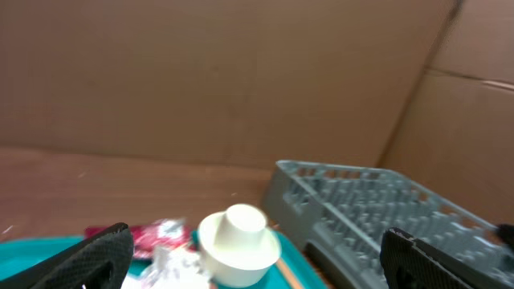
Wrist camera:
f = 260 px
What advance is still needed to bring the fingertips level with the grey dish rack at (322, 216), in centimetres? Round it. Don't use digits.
Twenty-eight centimetres
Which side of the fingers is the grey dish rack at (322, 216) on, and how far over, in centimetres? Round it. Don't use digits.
Right by eleven centimetres
